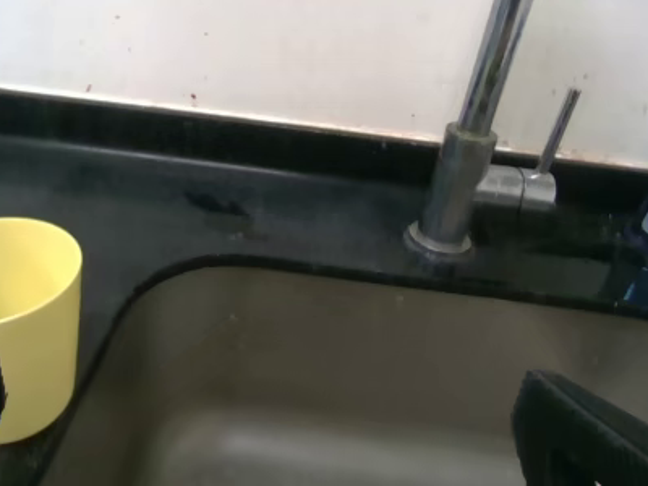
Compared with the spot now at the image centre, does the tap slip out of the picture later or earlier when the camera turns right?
Later
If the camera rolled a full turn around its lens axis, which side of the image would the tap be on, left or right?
Right
